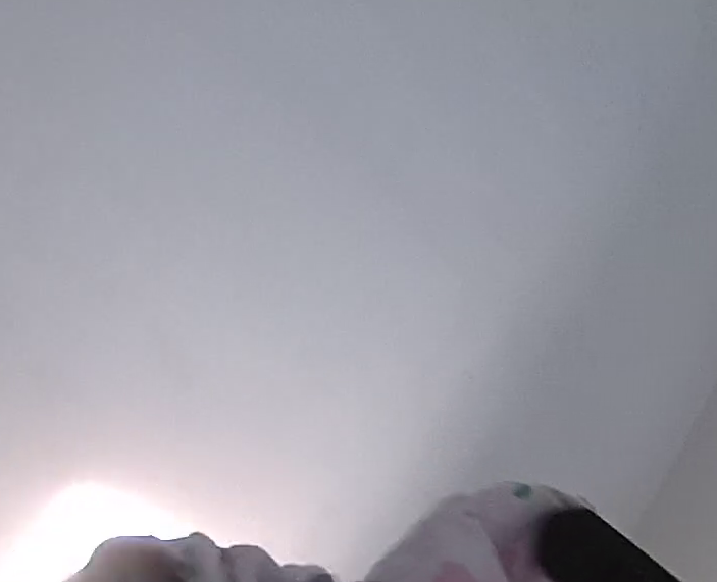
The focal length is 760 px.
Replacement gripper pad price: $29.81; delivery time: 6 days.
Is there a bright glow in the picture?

Yes, there is.

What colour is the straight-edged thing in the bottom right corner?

Black.

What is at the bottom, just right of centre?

A pale, pinkish, soft-looking rounded thing with a small green spot.

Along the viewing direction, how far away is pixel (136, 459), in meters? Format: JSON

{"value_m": 0.768}

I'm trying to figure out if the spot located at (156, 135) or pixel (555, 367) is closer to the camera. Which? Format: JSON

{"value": "spot located at (156, 135)"}

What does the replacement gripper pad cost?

The replacement gripper pad costs $29.81.

